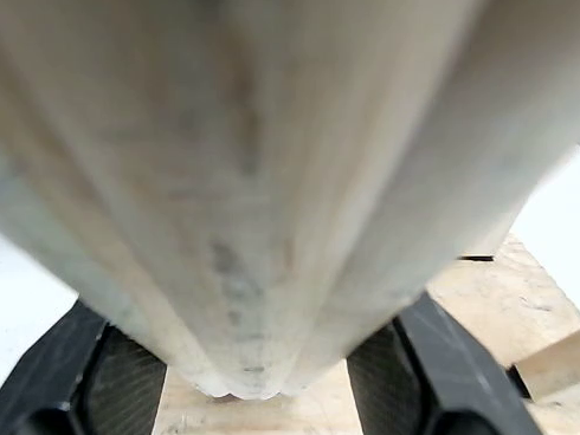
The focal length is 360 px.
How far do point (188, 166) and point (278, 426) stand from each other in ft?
0.369

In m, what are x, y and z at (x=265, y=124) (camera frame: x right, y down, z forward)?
(-0.002, -0.008, 0.031)

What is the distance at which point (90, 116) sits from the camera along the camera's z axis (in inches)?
1.16

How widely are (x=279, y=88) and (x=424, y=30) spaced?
1.1cm

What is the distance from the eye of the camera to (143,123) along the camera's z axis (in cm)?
3.0

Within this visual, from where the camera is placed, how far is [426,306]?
6.8 cm

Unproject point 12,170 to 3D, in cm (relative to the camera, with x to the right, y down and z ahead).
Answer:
(-2.7, -0.5, 3.3)

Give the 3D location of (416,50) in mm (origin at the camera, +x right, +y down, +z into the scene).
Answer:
(10, -13, 29)

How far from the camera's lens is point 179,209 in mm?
37

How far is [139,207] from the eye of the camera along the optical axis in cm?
3.7

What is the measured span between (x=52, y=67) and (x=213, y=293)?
0.034 m

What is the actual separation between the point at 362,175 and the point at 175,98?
0.063 ft

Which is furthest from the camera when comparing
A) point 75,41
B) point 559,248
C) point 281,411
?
point 559,248

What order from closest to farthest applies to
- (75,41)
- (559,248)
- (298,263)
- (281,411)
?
(75,41) < (298,263) < (281,411) < (559,248)

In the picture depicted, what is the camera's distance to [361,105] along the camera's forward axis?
3.1 centimetres

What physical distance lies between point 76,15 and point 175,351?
0.209 feet

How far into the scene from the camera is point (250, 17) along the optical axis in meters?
0.025

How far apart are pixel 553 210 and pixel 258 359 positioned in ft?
1.221

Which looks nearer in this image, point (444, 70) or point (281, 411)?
point (444, 70)

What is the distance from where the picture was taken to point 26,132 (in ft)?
0.101

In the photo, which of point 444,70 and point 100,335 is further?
point 100,335

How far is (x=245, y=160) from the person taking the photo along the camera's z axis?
0.107ft

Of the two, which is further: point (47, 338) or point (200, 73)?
point (47, 338)
